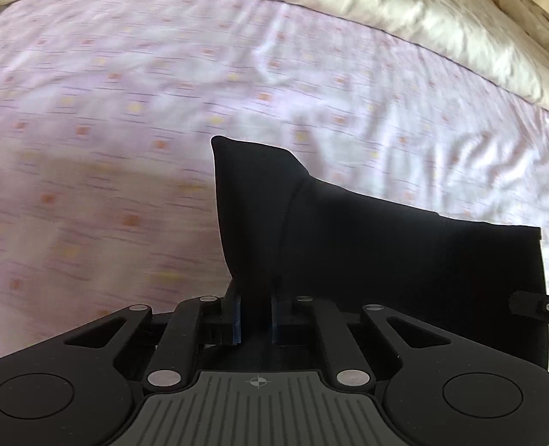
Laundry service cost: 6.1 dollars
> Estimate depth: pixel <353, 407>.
2.1 inches
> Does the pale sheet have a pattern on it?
Yes, it does.
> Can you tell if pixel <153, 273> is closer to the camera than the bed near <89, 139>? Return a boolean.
true
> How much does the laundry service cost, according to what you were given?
The laundry service costs 6.1 dollars.
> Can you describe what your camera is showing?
I see a piece of black fabric held up in front of my black gripper, above a pale sheet with a faded purple and yellow pattern.
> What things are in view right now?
Black cloth, patterned sheet, black gripper.
